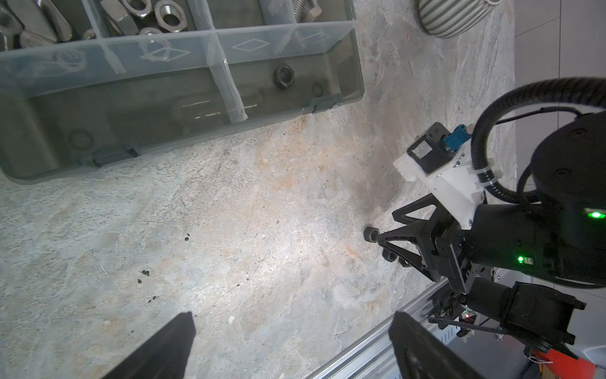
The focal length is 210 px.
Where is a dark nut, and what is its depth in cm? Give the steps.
Location: (285, 73)
Edges: (275, 85), (291, 68)
Apparent span = √((291 − 275)² + (85 − 68)²) = 23 px
True span ≈ 2.8 cm
Depth = focal length × true span / apparent span = 210 × 2.8 / 23 = 25.6 cm
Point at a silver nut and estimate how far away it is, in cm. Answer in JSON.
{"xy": [171, 20], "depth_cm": 19.3}
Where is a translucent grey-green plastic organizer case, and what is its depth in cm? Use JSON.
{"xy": [108, 99], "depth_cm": 18.1}
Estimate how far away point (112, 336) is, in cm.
19.5
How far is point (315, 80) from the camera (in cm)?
26.4
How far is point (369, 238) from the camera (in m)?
0.319
